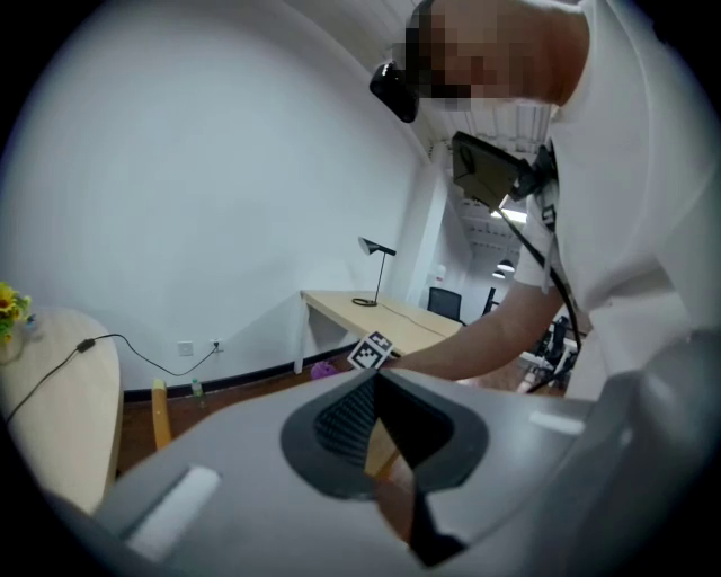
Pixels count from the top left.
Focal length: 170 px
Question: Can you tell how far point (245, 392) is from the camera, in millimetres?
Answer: Around 905mm

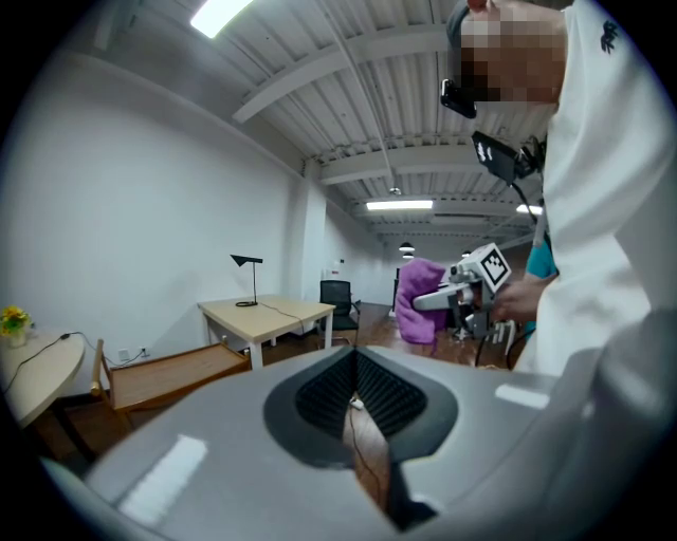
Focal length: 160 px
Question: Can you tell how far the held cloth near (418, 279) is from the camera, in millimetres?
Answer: Around 234mm

